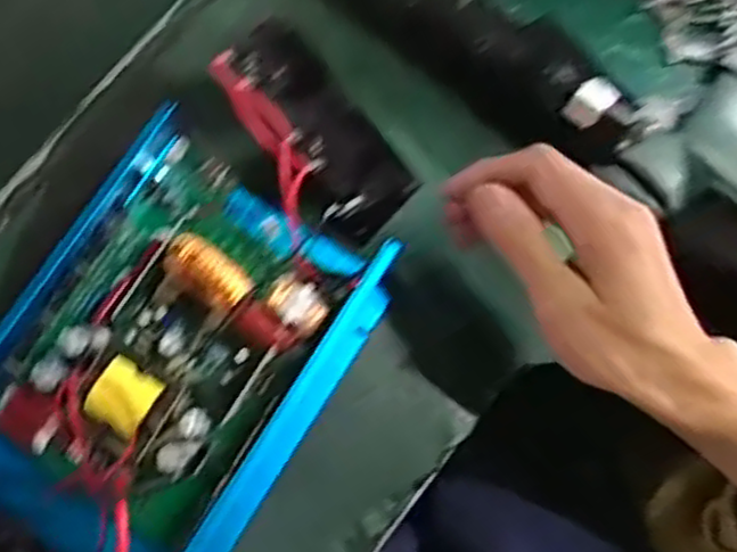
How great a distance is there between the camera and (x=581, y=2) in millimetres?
529

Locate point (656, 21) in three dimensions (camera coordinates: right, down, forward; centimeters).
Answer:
(16.1, -15.0, 54.4)

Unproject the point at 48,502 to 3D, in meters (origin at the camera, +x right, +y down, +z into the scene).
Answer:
(-0.159, 0.112, 0.346)

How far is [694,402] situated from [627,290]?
0.198 ft

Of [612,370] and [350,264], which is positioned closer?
[612,370]

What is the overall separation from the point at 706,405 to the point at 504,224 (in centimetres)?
11.8

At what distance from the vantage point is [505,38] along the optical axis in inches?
18.45

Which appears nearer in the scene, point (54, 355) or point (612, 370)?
point (54, 355)

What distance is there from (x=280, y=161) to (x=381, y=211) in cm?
7.1

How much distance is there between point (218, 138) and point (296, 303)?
0.133m

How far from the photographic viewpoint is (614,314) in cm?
37.7

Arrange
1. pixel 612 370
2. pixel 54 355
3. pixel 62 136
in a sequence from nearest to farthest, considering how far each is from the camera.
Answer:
pixel 54 355 → pixel 612 370 → pixel 62 136

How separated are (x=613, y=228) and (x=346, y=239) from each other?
12.9cm

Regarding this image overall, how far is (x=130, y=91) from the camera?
0.447 m

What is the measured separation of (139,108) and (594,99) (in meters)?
0.250

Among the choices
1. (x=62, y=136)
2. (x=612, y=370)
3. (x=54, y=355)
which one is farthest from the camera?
(x=62, y=136)

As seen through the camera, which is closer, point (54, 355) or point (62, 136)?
point (54, 355)

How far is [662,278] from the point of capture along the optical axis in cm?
38.5

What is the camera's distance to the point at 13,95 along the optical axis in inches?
21.59

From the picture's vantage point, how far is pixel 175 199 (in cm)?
40.9

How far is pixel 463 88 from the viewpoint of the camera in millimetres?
479

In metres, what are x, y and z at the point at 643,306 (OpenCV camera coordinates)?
(0.112, 0.016, 0.377)

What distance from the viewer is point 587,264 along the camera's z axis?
382 mm
